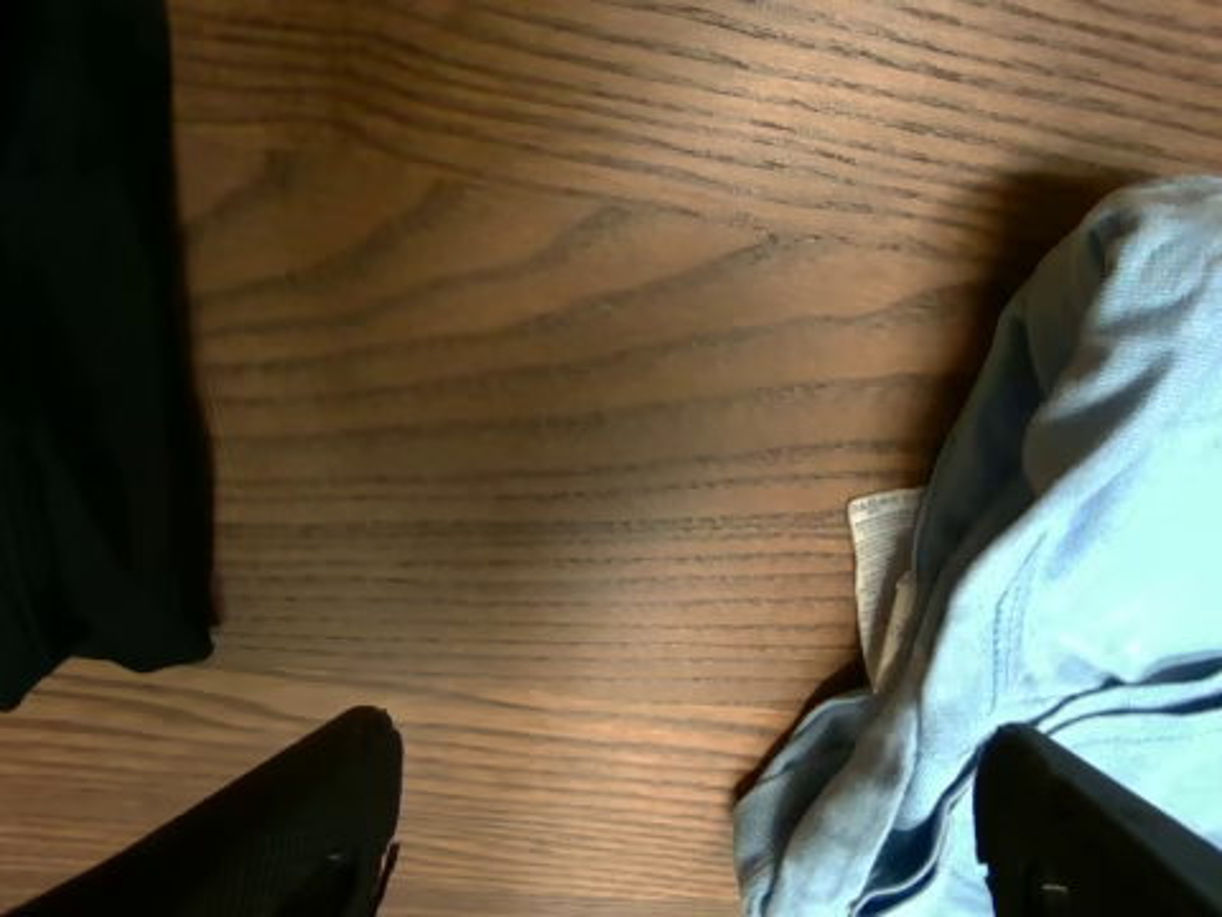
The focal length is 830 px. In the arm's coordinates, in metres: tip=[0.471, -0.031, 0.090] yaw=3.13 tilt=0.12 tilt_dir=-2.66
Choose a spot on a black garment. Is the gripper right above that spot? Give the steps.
Black garment: at (44, 485)
Where the gripper would land: (648, 447)
Gap right in the image ≈ -0.110 m
Gap up in the image ≈ 0.006 m (measured parallel to the ground, though from here the point appears below the landing spot)
Image right, in the arm's axes = (cos(yaw), sin(yaw)) = (cos(3.13), sin(3.13)) = (-1.000, 0.012)
Image up, in the arm's axes = (-sin(yaw), cos(yaw)) = (-0.012, -1.000)
Move = gap right × image right + gap up × image up = -0.110 × (-1.000, 0.012) + 0.006 × (-0.012, -1.000) = (0.110, -0.007) m
Target = tip + move = (0.471, -0.031) + (0.110, -0.007) = (0.581, -0.038) m
Distance to move = √(0.110² + (-0.007)²) = 0.110 m
Lined up (within 0.02 m)? 0.110 ≥ 0.02, so no
